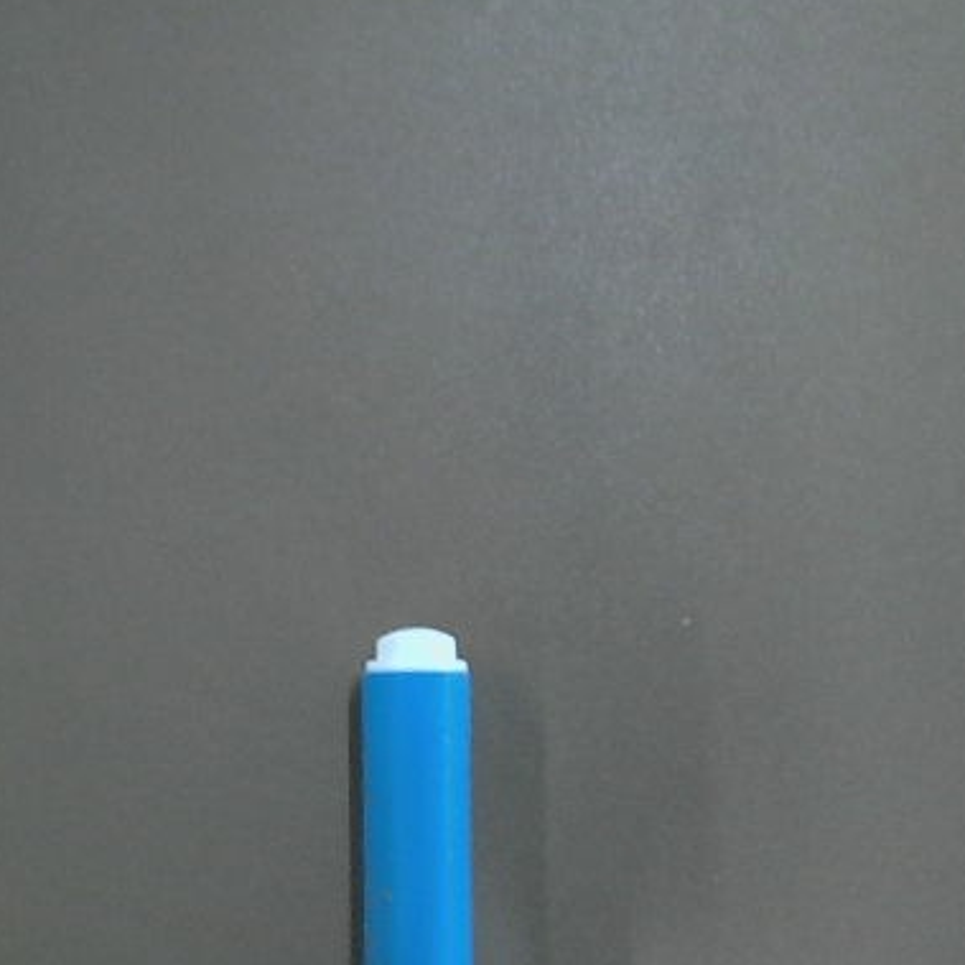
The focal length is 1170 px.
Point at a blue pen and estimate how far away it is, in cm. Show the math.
Location: (416, 683)
Endpoints: (365, 910), (470, 910)
Size in the image = 470 - 365 = 105 px
True size ~ 1.5 cm
Distance = focal length * true size / size in the image = 1170 * 1.5 / 105 = 16.7 cm
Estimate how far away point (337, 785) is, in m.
0.180
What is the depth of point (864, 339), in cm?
18.6
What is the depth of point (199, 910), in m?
0.179
